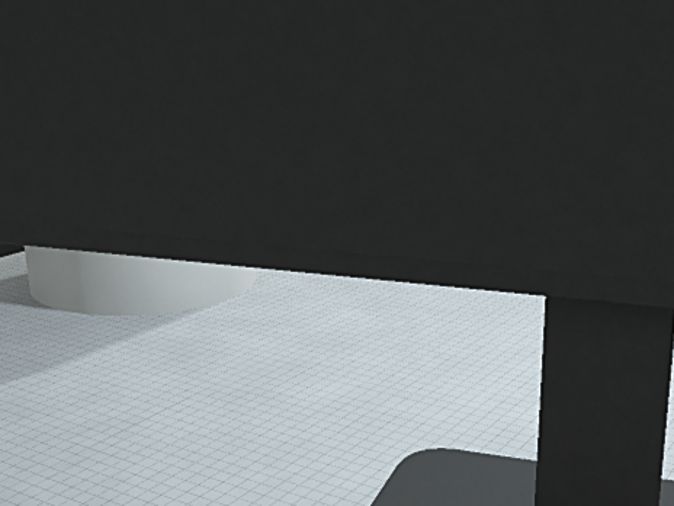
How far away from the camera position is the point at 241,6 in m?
0.432

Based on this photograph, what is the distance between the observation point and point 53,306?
0.825 meters

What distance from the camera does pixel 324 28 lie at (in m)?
0.421

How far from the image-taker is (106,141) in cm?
47.2

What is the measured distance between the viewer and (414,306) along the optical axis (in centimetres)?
82.0

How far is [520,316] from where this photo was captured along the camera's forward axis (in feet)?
2.597

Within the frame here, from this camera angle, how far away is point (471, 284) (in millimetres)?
427

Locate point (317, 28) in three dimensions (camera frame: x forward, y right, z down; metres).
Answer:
(0.422, -0.008, -0.094)

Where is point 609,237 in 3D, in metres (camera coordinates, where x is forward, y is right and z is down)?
(0.400, 0.111, -0.006)

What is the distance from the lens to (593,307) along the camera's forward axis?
0.420 meters

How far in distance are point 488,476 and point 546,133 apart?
0.663 feet

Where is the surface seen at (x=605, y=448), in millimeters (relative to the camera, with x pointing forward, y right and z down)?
(434, 119, 86)

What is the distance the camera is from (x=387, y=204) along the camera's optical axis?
431 mm
